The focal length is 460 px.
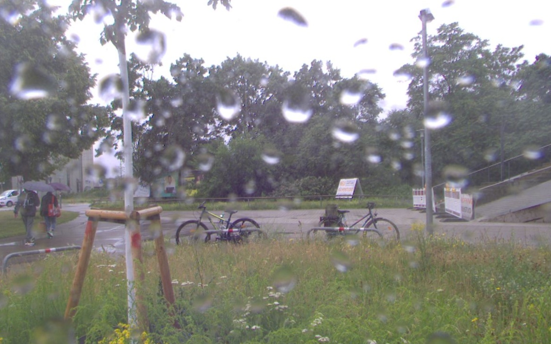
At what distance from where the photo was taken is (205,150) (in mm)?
43528

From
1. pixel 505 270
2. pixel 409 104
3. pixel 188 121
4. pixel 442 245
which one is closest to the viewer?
pixel 505 270

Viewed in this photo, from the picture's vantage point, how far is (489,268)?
538 cm

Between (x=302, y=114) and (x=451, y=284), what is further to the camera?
(x=302, y=114)

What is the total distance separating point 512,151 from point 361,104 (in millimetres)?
15418

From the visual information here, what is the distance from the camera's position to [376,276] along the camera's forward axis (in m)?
5.95

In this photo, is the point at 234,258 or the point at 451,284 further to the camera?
the point at 234,258

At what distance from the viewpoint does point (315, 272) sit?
20.6 ft

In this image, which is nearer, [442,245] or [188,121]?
[442,245]

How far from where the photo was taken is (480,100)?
40.0m

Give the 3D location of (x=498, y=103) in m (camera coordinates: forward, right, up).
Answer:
(38.78, 17.98, 5.27)

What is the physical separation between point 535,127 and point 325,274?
36.2 metres

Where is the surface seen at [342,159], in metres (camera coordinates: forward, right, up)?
(41.14, 5.88, 1.01)

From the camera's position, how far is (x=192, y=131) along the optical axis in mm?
56068

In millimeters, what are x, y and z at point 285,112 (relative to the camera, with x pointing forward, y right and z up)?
(50621, 1019, 6192)

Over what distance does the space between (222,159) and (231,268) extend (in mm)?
35438

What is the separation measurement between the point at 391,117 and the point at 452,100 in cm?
670

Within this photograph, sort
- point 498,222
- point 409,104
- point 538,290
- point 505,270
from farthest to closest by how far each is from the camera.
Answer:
point 409,104 → point 498,222 → point 505,270 → point 538,290

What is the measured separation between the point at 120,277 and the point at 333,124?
131ft

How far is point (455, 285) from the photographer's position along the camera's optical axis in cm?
568

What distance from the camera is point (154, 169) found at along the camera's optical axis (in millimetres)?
48026

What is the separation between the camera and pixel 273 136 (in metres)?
48.6

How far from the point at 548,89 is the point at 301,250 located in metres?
42.0
